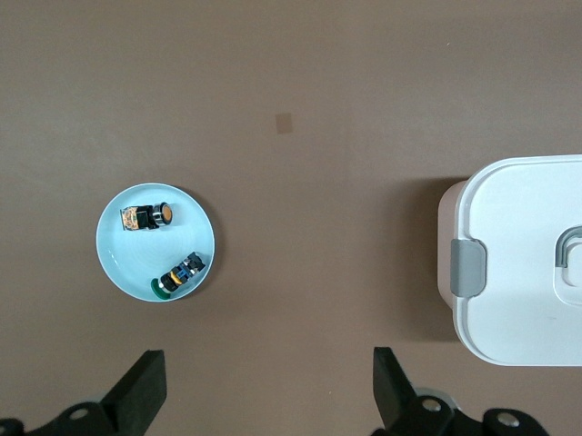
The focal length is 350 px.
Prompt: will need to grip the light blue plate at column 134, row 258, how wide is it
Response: Probably around 7.3 inches.

